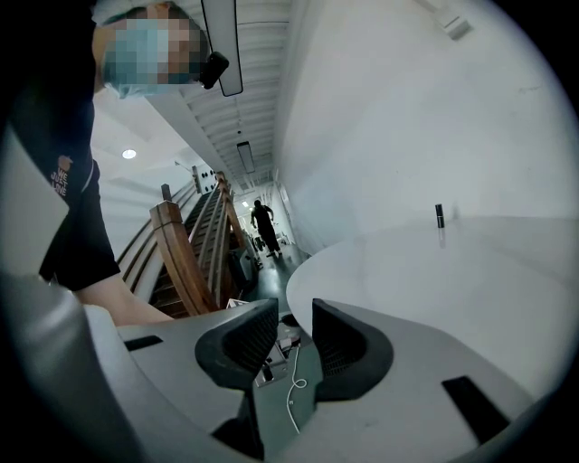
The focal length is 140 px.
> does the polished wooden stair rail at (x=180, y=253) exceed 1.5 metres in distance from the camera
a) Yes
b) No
b)
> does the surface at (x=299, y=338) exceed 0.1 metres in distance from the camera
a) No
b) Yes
b)
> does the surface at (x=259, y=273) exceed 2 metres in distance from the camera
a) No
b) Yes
b)
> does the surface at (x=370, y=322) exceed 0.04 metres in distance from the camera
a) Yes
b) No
a)
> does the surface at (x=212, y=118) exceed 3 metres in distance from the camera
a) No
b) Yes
a)
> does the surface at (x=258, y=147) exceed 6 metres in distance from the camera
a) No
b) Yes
a)
